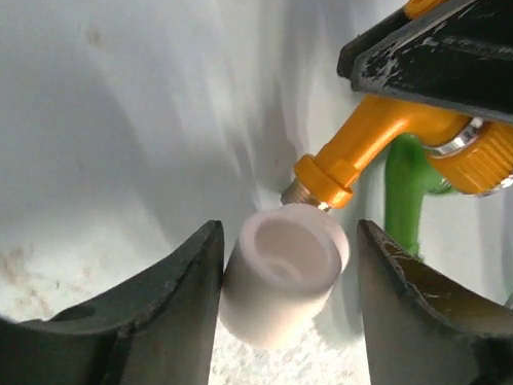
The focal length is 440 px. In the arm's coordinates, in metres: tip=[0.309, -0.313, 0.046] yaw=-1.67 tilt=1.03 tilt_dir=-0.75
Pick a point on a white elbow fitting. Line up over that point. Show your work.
White elbow fitting: pixel (290, 255)
Going straight down, the gripper lands at: (290, 229)
Offset right in the picture ≈ -0.012 m
Offset up in the picture ≈ -0.003 m
Picture right, in the arm's axes = (cos(yaw), sin(yaw)) = (cos(-1.67), sin(-1.67)) = (-0.099, -0.995)
Picture up, in the arm's axes = (-sin(yaw), cos(yaw)) = (0.995, -0.099)
Move = offset right · picture right + offset up · picture up = -0.012 · (-0.099, -0.995) + (-0.003) · (0.995, -0.099) = (-0.002, 0.012) m
Target = tip + move = (0.309, -0.313) + (-0.002, 0.012) = (0.307, -0.301) m
Length of the move = √((-0.002)² + 0.012²) = 0.012 m
Lined up before moving (within 0.02 m)? 0.012 < 0.02, so yes
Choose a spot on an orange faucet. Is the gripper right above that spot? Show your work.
Orange faucet: pixel (475, 149)
Going straight down, the gripper lands at: (290, 229)
Offset right in the picture ≈ 0.072 m
Offset up in the picture ≈ 0.024 m
Picture right, in the arm's axes = (cos(yaw), sin(yaw)) = (cos(-1.67), sin(-1.67)) = (-0.099, -0.995)
Picture up, in the arm's axes = (-sin(yaw), cos(yaw)) = (0.995, -0.099)
Move = offset right · picture right + offset up · picture up = 0.072 · (-0.099, -0.995) + 0.024 · (0.995, -0.099) = (0.017, -0.074) m
Target = tip + move = (0.309, -0.313) + (0.017, -0.074) = (0.326, -0.387) m
Length of the move = √(0.017² + (-0.074)²) = 0.076 m
Lined up (within 0.02 m)? 0.076 ≥ 0.02, so no
